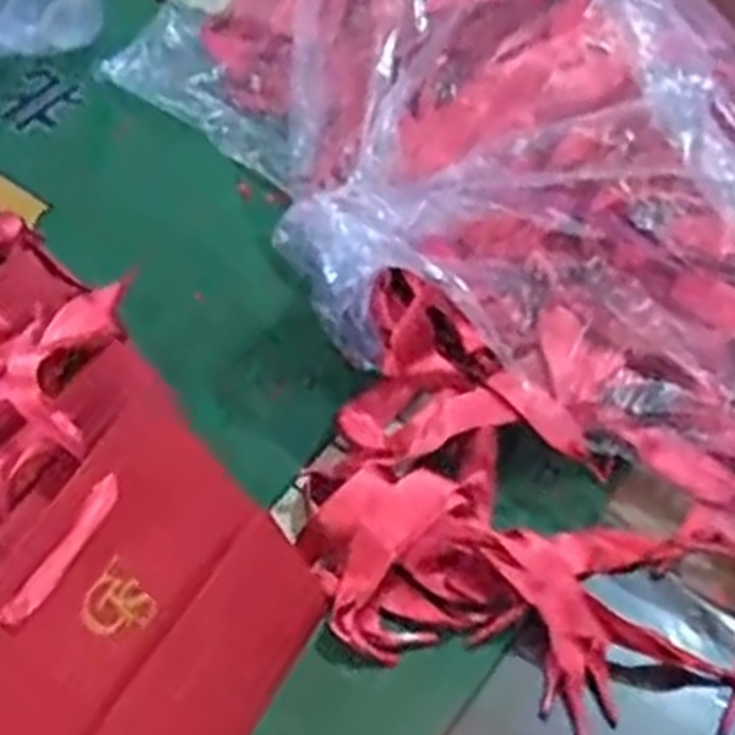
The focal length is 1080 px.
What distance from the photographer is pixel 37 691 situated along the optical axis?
375 mm

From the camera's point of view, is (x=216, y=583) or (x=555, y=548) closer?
(x=216, y=583)

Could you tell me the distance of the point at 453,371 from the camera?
53.7 centimetres

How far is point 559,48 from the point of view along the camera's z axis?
54.6 centimetres

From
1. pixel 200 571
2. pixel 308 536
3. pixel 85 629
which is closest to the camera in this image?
pixel 85 629

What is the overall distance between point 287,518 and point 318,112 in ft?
0.75

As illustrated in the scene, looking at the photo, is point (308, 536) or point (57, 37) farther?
point (57, 37)

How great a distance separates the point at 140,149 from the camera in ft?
2.19

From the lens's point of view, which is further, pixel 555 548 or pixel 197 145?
pixel 197 145

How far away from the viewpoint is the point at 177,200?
25.64 inches

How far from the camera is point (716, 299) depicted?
51.3 centimetres

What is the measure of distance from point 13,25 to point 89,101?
2.68 inches

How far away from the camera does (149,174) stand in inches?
26.07

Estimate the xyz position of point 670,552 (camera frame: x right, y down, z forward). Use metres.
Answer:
(0.135, 0.082, 0.497)

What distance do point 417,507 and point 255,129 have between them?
0.943 ft

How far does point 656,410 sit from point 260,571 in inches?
7.39

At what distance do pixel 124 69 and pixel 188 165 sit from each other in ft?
0.27

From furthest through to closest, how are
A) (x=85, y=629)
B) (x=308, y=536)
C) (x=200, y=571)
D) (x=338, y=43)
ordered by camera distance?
(x=338, y=43) > (x=308, y=536) > (x=200, y=571) > (x=85, y=629)

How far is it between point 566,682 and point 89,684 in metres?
0.20

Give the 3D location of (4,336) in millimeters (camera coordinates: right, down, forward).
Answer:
(-152, -13, 441)

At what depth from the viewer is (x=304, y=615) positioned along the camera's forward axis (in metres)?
0.46

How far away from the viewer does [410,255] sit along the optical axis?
0.48m

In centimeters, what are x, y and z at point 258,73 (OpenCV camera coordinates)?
(-6.6, -17.9, 64.5)
